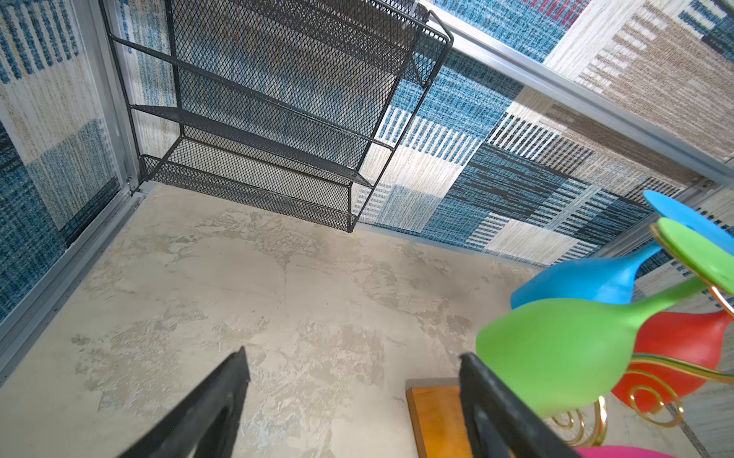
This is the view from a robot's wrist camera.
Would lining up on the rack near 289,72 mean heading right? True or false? false
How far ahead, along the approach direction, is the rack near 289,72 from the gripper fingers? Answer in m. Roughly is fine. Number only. 0.41
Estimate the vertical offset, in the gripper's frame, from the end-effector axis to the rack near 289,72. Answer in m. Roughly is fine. up: 0.10
